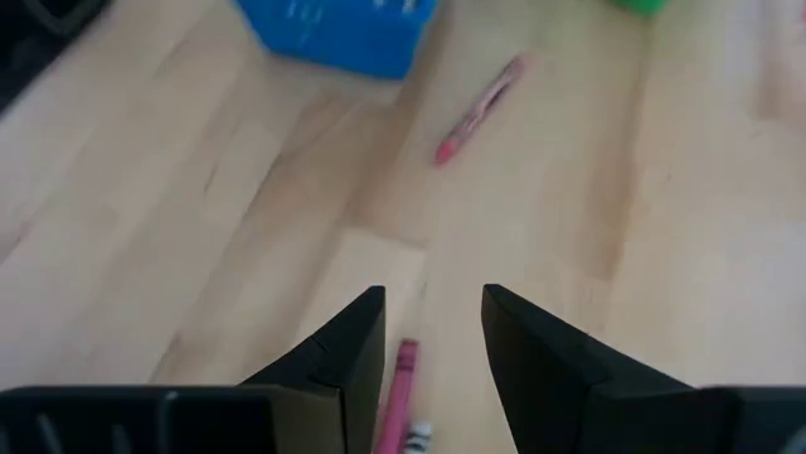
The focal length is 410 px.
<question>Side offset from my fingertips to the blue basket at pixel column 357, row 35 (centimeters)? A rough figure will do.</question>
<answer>3 cm left</answer>
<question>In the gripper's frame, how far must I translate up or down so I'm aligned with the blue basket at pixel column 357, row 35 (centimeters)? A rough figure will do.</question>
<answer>8 cm up</answer>
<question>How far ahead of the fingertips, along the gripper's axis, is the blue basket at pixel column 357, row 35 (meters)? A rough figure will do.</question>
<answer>roughly 0.14 m</answer>
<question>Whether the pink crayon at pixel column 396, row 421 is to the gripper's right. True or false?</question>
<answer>false</answer>
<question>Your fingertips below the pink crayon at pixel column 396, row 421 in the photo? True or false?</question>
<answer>false</answer>
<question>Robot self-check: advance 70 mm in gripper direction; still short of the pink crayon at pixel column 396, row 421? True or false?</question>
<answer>false</answer>
